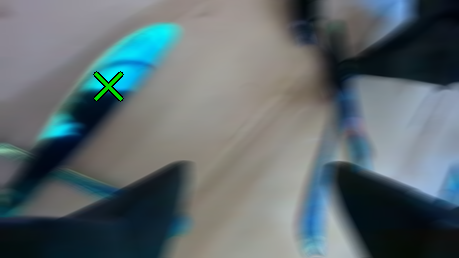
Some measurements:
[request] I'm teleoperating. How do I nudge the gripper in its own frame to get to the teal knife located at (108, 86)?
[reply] left: 76 mm, up: 36 mm, forward: 28 mm
